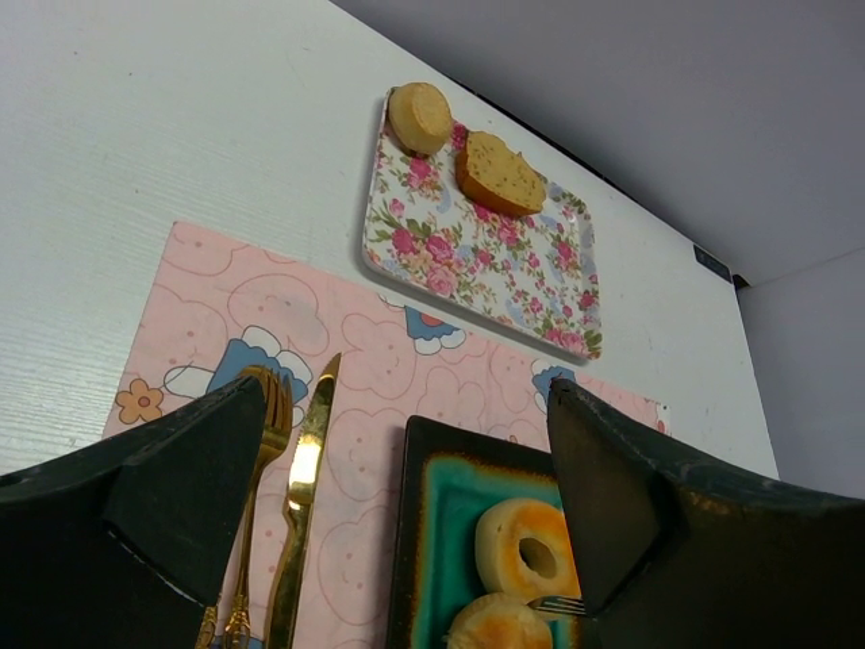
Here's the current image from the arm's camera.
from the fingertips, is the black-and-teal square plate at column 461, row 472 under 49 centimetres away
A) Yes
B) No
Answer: A
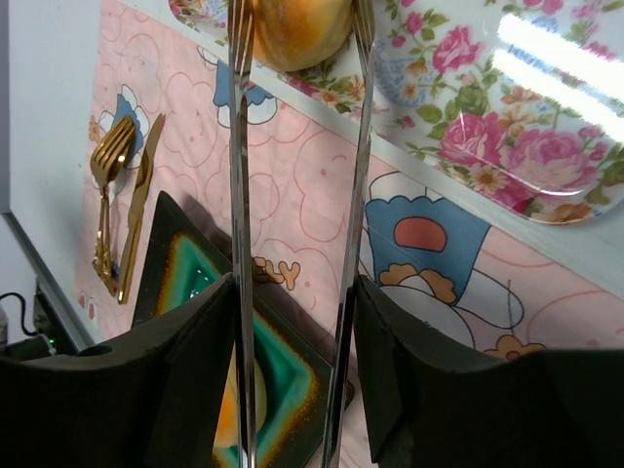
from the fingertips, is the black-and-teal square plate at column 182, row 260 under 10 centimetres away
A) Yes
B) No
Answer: B
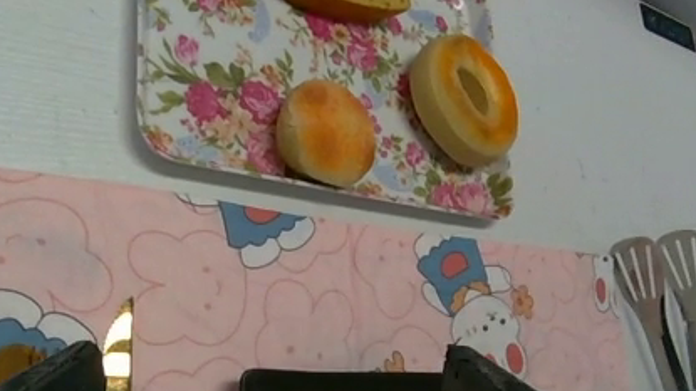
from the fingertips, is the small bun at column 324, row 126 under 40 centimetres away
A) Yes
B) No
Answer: A
